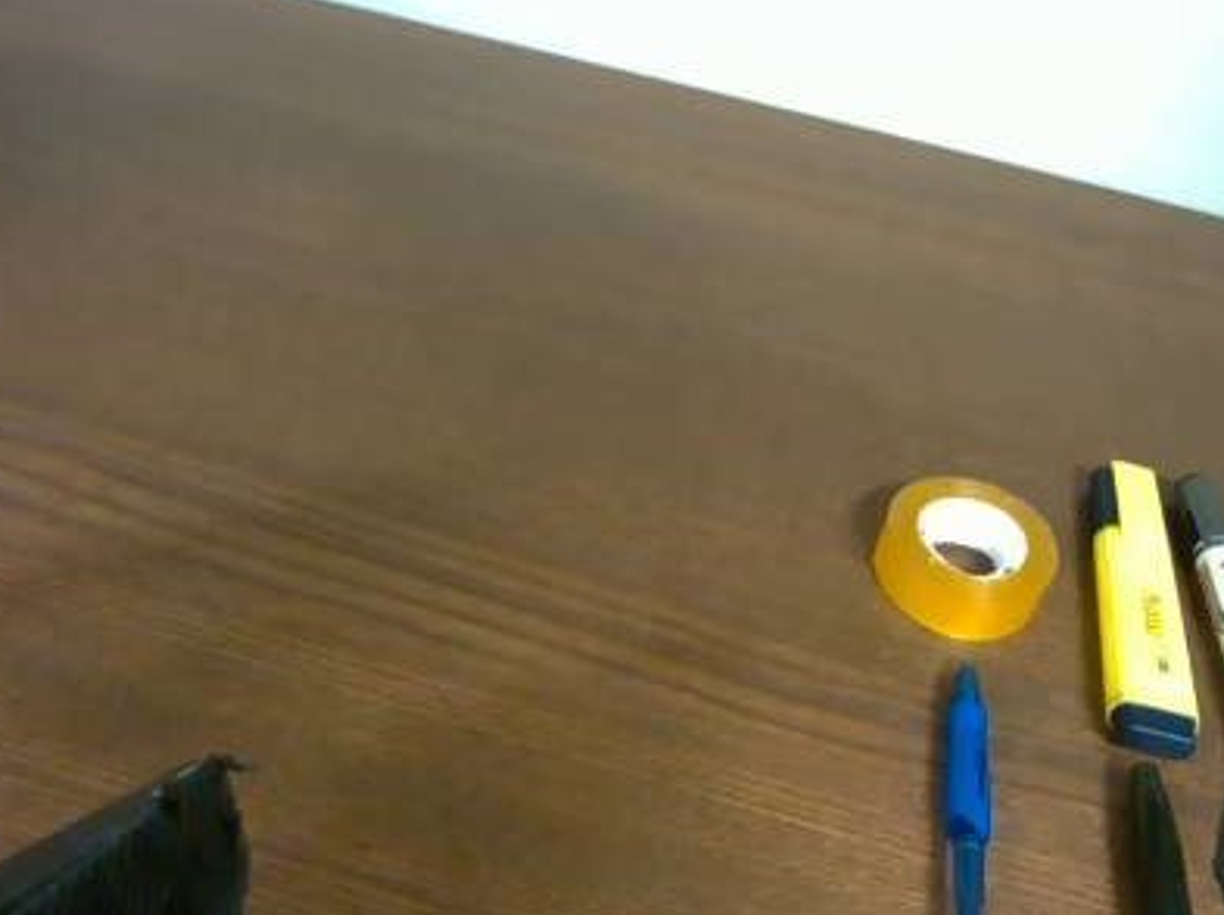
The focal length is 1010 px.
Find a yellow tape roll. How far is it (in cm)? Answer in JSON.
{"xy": [954, 515], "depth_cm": 33.1}
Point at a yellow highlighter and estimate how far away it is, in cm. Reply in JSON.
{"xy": [1147, 670], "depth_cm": 29.6}
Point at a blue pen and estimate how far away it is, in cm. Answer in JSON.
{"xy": [970, 779], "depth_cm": 26.3}
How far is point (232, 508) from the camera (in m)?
0.303
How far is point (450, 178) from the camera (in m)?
0.472
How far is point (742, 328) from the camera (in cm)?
42.0
